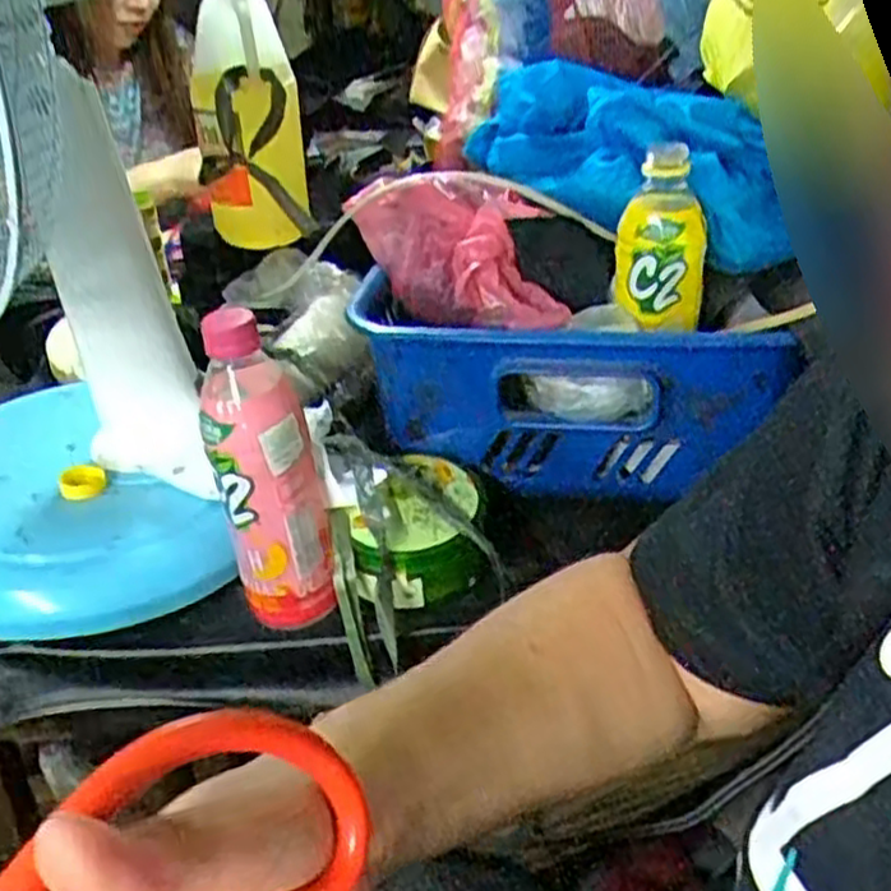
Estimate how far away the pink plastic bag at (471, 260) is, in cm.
65.8
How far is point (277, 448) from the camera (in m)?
0.521
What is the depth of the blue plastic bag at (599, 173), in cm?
68.9
